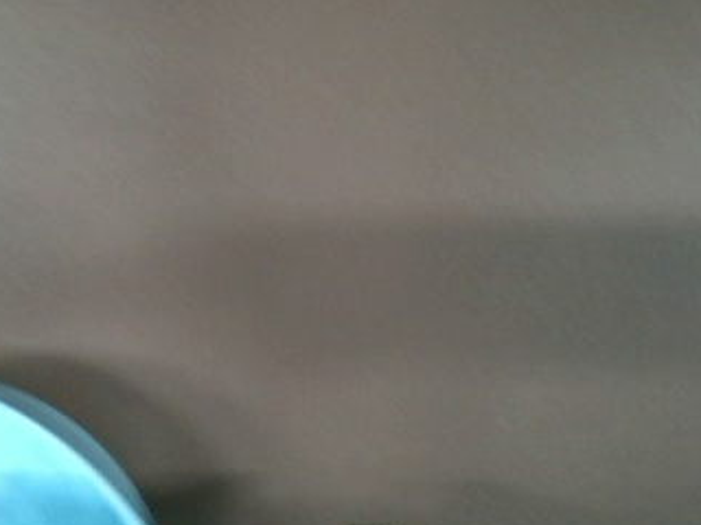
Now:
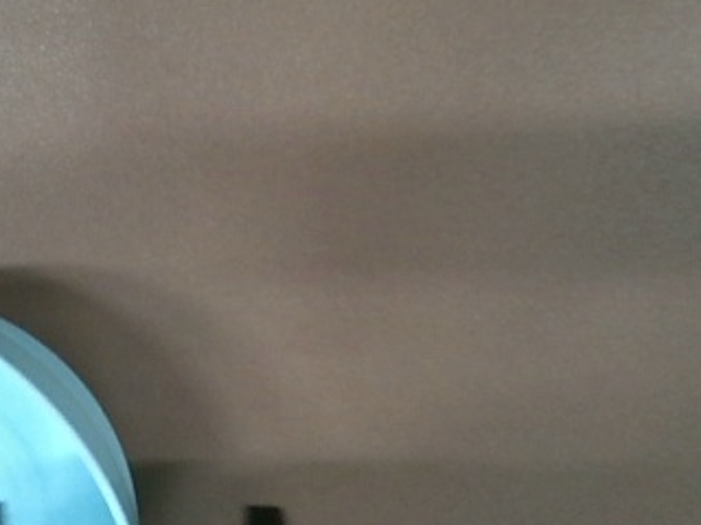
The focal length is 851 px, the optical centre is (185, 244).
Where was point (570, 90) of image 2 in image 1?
[580, 190]
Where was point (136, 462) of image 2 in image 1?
out of view
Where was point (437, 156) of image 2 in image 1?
[459, 247]
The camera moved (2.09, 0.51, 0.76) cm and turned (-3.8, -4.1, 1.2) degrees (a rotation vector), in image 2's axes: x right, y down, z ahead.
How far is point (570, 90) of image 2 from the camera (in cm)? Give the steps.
Same point in image 1: (580, 190)
Lens distortion: small
Without the rotation = (580, 190) rotated by (3.8, 4.1, -1.2) degrees = (658, 121)
Disparity in x = 658 - 570 = 88 px
Pixels from centre = 658 - 185 = 473 px
Depth = (focal length × move right - pixels from centre × move ahead) / disparity = (851 × 2.09 - 473 × 0.76) / 88 = (1778.59 - 359.48) / 88 = 1419.11 / 88 = 16.1 cm
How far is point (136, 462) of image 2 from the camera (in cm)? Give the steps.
Same point in image 1: out of view, so can't triangulate
Depth ≈ 18.4 cm
